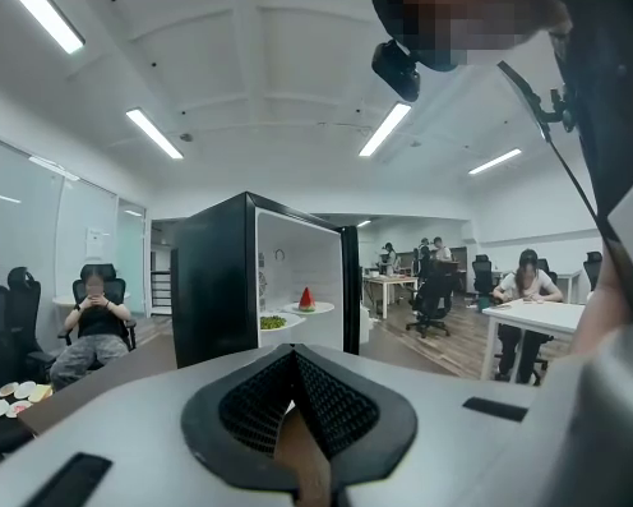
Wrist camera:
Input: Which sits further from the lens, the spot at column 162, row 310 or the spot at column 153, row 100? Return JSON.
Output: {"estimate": "spot at column 162, row 310"}
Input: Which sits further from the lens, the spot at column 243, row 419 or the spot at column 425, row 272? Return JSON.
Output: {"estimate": "spot at column 425, row 272"}
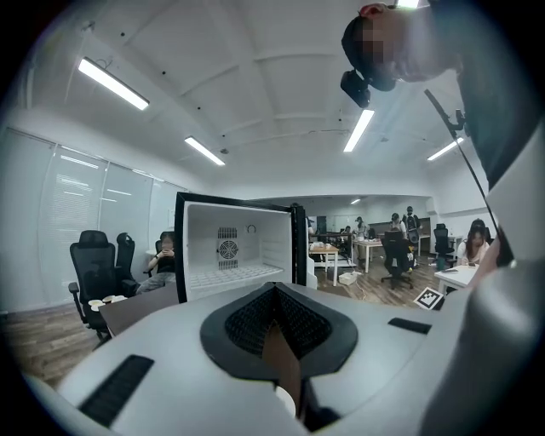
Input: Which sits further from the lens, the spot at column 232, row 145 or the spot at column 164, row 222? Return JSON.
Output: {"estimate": "spot at column 232, row 145"}
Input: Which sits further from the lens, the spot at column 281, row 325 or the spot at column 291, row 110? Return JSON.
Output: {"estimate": "spot at column 291, row 110"}
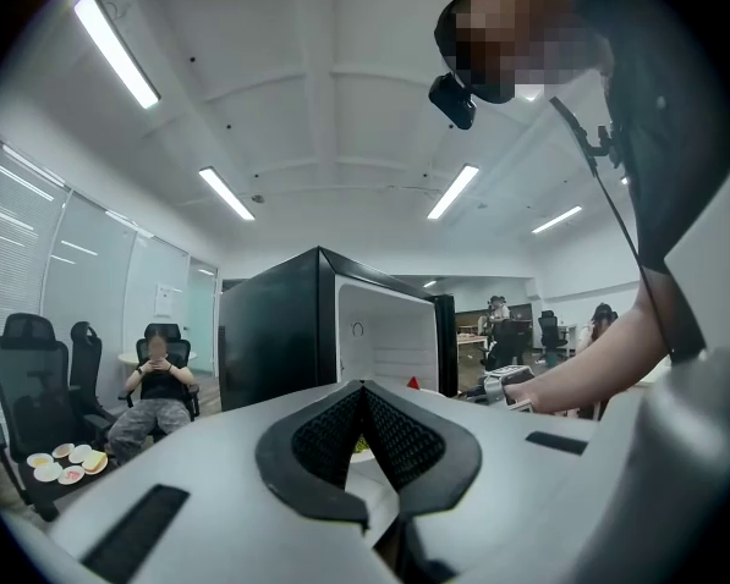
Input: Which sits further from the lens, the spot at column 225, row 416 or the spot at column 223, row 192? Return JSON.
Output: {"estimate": "spot at column 223, row 192"}
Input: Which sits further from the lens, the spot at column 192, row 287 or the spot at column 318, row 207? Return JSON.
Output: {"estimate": "spot at column 318, row 207"}
